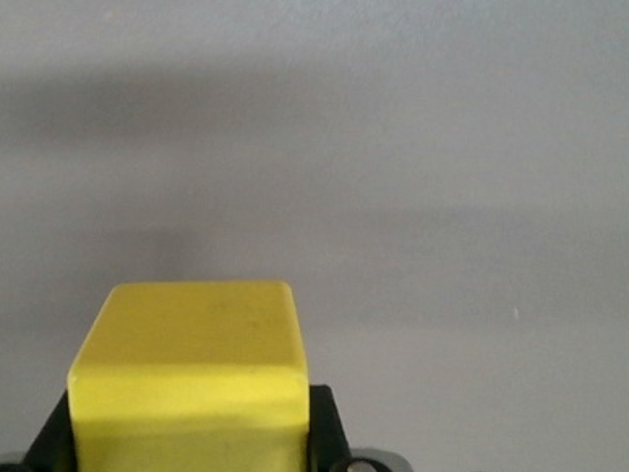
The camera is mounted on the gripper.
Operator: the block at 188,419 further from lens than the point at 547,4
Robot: No
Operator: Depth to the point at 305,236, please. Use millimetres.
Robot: 271 mm from the camera.
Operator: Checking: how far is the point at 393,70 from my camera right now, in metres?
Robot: Close to 0.251 m.
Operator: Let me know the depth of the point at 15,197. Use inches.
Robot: Estimated at 10.0 in.
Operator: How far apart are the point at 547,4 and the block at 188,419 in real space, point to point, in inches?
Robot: Just about 8.3 in.
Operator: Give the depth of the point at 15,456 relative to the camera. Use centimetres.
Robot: Its depth is about 29.5 cm.
